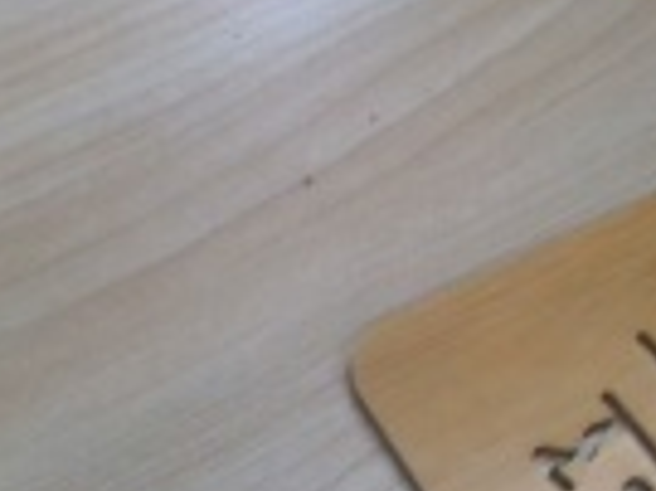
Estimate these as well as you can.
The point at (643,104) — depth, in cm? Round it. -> Looks like 26 centimeters.
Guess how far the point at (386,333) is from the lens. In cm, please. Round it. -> It's 22 centimeters away.
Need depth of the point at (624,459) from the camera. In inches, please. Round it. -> Maybe 8 inches.
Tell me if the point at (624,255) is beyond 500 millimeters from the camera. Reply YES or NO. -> NO.
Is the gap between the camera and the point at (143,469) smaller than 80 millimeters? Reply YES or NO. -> NO.
